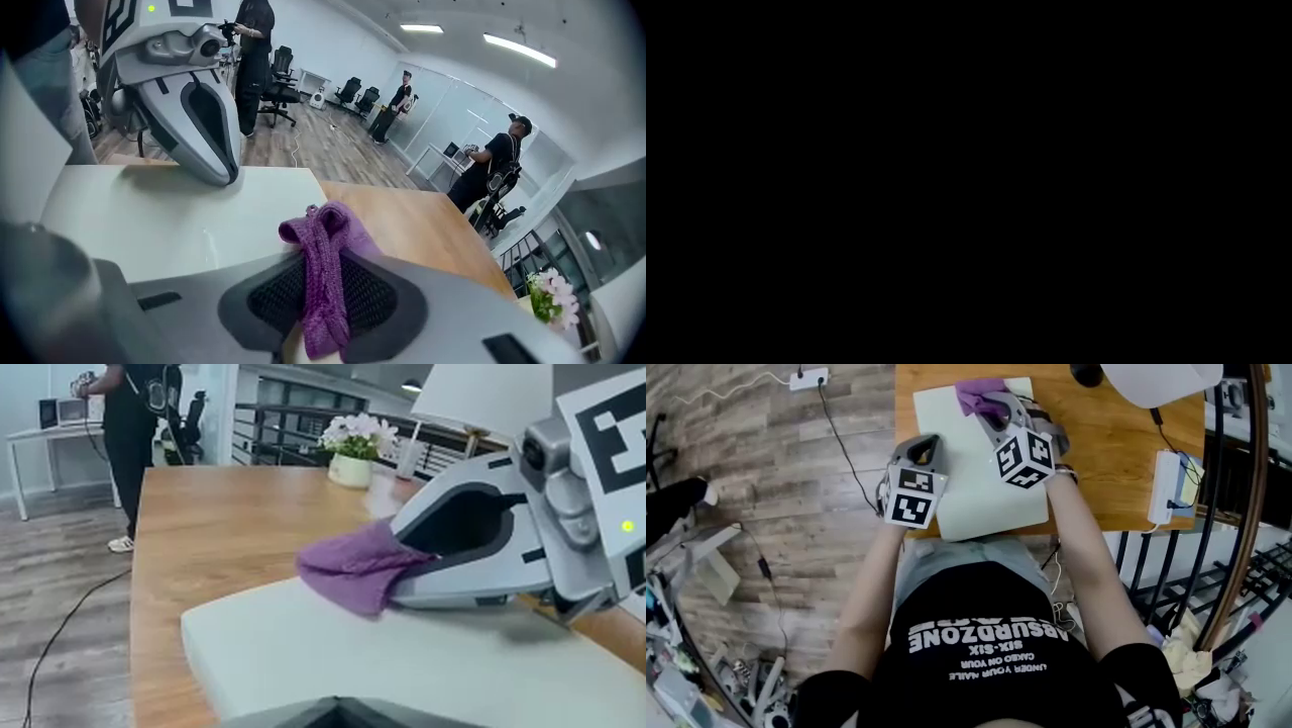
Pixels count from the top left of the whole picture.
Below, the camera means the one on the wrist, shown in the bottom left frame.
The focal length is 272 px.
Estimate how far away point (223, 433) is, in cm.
320.0
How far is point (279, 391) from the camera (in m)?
4.508
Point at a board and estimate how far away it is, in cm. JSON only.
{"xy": [448, 654], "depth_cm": 14.7}
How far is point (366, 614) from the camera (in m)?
0.160
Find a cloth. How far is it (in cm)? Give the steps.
Pixel: (366, 573)
Endpoints: (324, 597), (390, 532)
Size in the image = sqrt((390 - 324)^2 + (597 - 532)^2) = 93 px
Physical size: about 5.7 cm
Depth = focal length * physical size / size in the image = 272 * 5.7 / 93 = 16.7 cm
